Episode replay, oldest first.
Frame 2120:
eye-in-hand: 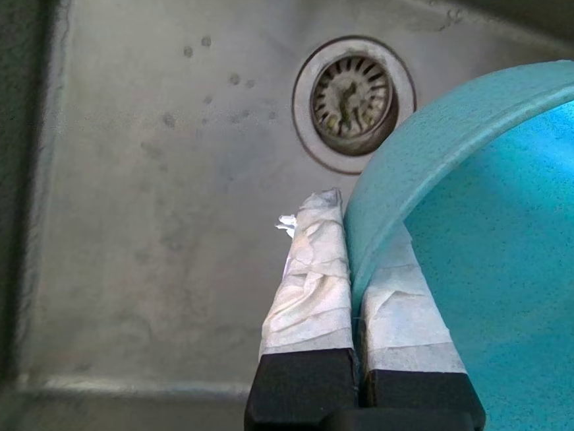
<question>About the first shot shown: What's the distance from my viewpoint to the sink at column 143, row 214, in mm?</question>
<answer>Approx. 340 millimeters</answer>
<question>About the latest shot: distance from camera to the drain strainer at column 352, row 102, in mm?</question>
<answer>Approx. 375 millimeters</answer>
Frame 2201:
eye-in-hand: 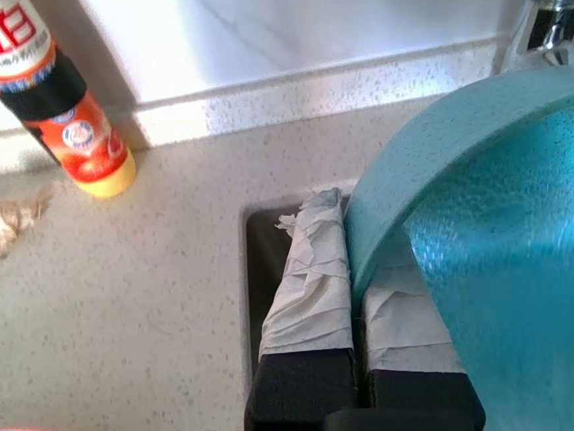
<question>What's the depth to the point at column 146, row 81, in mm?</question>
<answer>Approx. 424 millimeters</answer>
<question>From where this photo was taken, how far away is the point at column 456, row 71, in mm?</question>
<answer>Approx. 403 millimeters</answer>
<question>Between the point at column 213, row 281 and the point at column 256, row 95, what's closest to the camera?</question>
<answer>The point at column 213, row 281</answer>
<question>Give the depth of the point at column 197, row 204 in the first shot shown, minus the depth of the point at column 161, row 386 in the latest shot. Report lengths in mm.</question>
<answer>72 millimeters</answer>
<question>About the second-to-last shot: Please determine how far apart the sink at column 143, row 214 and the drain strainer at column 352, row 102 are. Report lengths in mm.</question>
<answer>Approx. 199 millimeters</answer>
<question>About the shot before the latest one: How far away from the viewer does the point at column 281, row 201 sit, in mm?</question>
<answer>Approx. 368 millimeters</answer>
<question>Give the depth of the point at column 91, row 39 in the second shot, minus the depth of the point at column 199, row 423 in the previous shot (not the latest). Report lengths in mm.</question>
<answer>57 millimeters</answer>
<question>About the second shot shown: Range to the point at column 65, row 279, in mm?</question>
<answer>Approx. 361 millimeters</answer>
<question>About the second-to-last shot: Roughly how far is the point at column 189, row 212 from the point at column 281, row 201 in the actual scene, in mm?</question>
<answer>Approx. 77 millimeters</answer>
